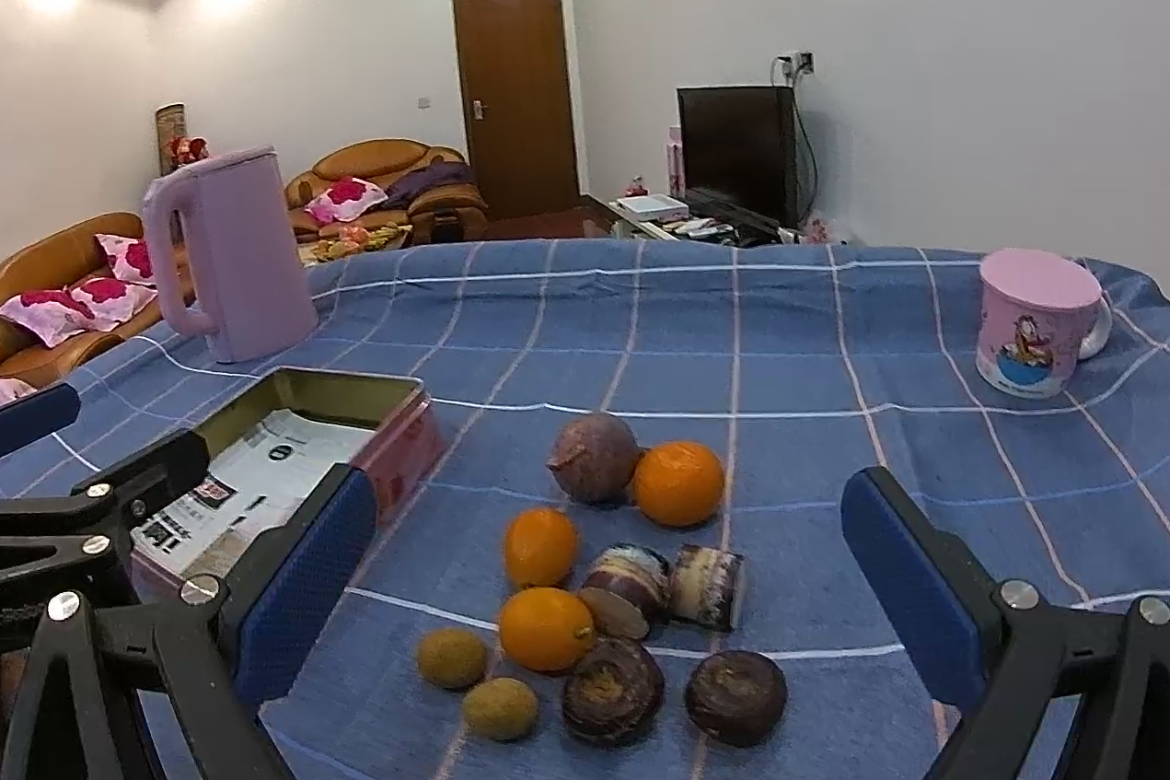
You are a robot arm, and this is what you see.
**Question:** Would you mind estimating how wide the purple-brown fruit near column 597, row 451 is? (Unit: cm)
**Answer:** Approximately 4.3 centimeters.

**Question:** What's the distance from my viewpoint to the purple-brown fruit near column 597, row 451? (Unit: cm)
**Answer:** Roughly 27.6 centimeters from the viewpoint.

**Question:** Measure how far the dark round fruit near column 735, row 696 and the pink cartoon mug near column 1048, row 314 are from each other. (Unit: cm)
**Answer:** Best guess: 31.7 centimeters.

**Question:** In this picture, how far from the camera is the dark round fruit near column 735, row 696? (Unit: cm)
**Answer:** Around 15.6 centimeters.

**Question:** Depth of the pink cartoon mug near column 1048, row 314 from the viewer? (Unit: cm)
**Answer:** Somewhere near 29.7 centimeters.

